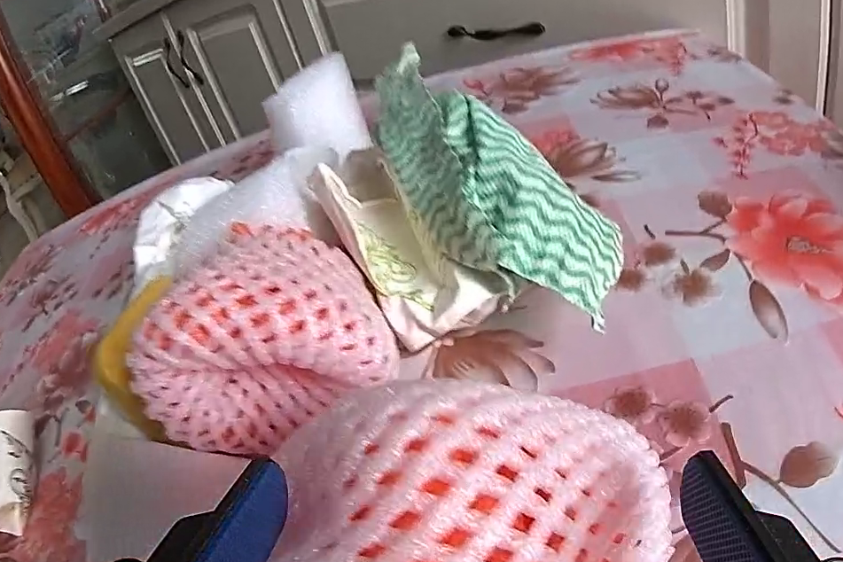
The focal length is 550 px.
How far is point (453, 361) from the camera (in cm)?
22.1
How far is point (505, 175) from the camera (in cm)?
17.7
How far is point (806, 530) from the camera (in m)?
0.140
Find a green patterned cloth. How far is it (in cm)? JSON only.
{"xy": [485, 199], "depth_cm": 18.1}
